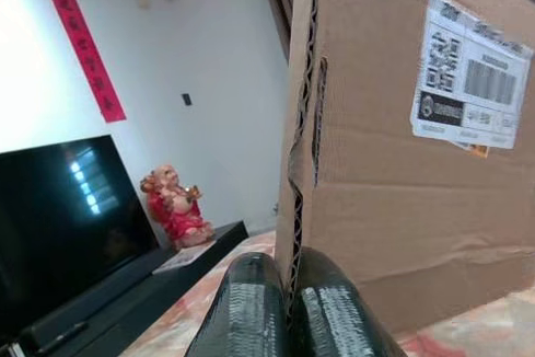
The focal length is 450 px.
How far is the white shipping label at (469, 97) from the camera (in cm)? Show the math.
Real span ~ 5.4 cm
Opposite edges: (462, 143), (481, 21)
Span in pixels = sqrt((481 - 462)**2 + (143 - 21)**2) = 123 px
Depth = focal length * real span / span in pixels = 450 * 5.4 / 123 = 19.8 cm
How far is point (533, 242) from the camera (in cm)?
27.5
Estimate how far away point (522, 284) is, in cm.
27.6
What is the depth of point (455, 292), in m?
0.229
